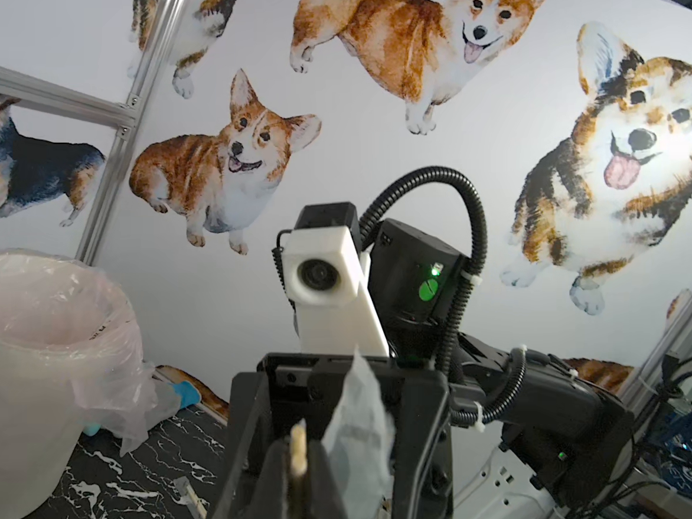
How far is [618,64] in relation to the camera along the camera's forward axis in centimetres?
64.7

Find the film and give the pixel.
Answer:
(356, 422)

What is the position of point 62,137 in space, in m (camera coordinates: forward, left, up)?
(0.657, 0.518, 0.208)

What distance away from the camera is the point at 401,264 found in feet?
0.876

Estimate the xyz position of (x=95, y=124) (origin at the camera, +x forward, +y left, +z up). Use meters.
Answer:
(0.713, 0.492, 0.247)

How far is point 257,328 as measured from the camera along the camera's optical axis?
803 millimetres

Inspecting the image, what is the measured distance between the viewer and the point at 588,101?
2.164 feet

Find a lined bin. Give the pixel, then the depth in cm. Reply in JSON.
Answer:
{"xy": [6, 375], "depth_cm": 33.2}

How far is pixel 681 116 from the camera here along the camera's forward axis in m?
0.641

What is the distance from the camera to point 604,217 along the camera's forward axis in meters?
0.675

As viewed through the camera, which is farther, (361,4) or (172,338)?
(172,338)

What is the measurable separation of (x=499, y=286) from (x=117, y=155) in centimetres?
78.5

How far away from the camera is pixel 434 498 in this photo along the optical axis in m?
0.190

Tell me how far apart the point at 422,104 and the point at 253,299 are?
47.1 cm

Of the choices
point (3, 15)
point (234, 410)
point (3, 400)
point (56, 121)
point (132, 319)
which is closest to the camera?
point (234, 410)

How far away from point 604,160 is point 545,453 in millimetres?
432

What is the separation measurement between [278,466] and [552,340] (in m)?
0.725

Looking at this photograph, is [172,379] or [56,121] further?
[172,379]

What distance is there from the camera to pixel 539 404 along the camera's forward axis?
407 mm
